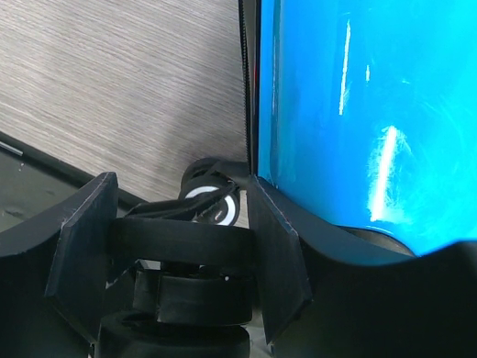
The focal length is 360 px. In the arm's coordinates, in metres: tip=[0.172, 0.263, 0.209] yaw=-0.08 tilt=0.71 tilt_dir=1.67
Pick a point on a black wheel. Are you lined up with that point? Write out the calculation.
Black wheel: pixel (224, 214)
Spot straight below the gripper: (183, 184)
Gap right in the image ≈ 0.010 m
Gap up in the image ≈ -0.068 m
Image right, in the arm's axes = (cos(yaw), sin(yaw)) = (cos(-0.08), sin(-0.08)) = (0.997, -0.080)
Image up, in the arm's axes = (-sin(yaw), cos(yaw)) = (0.080, 0.997)
Move = gap right × image right + gap up × image up = 0.010 × (0.997, -0.080) + (-0.068) × (0.080, 0.997) = (0.005, -0.069) m
New position = tip + move = (0.172, 0.263) + (0.005, -0.069) = (0.177, 0.194) m
Length of the move = √(0.005² + (-0.069)²) = 0.069 m
Lined up (within 0.02 m)? 0.069 ≥ 0.02, so no
